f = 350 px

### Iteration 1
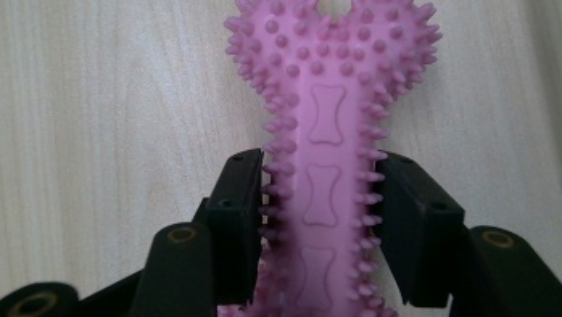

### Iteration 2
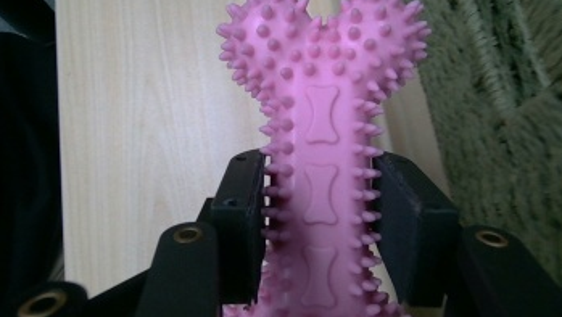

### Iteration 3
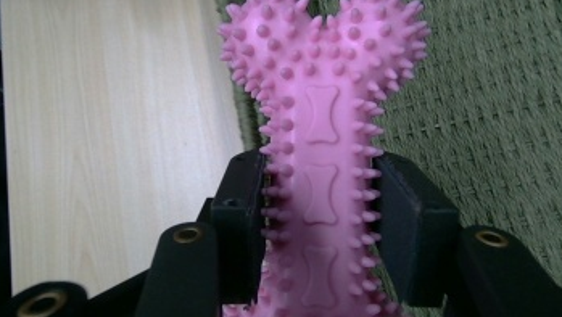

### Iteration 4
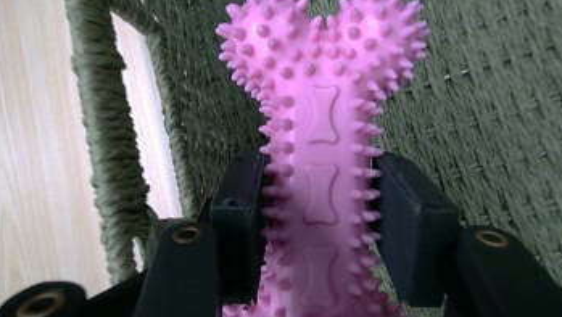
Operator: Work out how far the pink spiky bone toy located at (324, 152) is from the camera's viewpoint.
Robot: Approximately 3.0 inches.
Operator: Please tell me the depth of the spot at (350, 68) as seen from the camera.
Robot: Approximately 3.1 inches.
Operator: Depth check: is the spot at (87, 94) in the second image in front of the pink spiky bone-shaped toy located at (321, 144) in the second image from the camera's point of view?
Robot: Nope.
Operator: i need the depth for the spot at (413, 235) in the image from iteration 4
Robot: Approximately 2.7 inches.
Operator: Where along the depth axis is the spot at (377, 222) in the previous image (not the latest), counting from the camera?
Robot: Approximately 3.2 inches.
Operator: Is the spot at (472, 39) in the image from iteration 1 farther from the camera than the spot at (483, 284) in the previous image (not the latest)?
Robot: Yep.
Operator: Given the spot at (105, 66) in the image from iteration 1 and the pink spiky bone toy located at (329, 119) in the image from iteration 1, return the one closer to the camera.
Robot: The pink spiky bone toy located at (329, 119) in the image from iteration 1.
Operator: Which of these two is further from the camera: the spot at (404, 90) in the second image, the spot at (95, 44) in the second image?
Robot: The spot at (95, 44) in the second image.
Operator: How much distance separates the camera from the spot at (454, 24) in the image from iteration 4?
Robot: Approximately 7.4 inches.
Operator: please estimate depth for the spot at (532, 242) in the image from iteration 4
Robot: Approximately 6.8 inches.
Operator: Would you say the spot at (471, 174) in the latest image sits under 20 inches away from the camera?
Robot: Yep.
